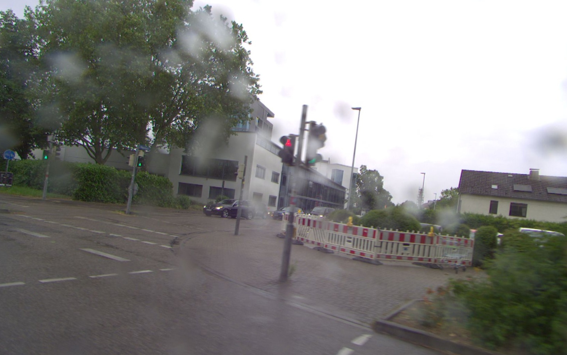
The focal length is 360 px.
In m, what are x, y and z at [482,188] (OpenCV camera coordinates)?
(27.64, 1.46, 48.36)

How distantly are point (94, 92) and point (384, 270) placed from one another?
82.4ft

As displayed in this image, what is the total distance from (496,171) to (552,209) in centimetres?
1034

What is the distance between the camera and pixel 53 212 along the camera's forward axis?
15073mm

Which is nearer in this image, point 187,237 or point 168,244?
point 168,244

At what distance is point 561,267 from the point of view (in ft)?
13.7

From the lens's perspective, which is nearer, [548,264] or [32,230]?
[548,264]

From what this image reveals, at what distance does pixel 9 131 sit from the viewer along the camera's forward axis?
3397 cm

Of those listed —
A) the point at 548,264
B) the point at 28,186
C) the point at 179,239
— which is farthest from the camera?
the point at 28,186

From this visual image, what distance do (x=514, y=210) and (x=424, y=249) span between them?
4810 cm

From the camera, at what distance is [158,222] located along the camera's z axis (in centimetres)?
1712

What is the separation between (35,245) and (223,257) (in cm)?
410

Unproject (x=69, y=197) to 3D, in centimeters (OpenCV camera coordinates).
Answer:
(-1434, 133, 2477)

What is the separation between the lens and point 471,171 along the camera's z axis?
5396 cm

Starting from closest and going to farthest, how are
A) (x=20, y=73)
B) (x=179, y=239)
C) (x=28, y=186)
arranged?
1. (x=179, y=239)
2. (x=28, y=186)
3. (x=20, y=73)

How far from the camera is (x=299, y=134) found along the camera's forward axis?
286 inches

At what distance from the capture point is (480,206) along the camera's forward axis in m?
47.4

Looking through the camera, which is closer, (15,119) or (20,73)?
(15,119)

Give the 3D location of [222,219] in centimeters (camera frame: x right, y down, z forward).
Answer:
(-414, 279, 2446)

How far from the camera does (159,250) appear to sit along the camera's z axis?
30.3ft

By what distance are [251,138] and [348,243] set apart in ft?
97.9

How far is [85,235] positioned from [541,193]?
173 ft

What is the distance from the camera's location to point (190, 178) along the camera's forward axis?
4632cm
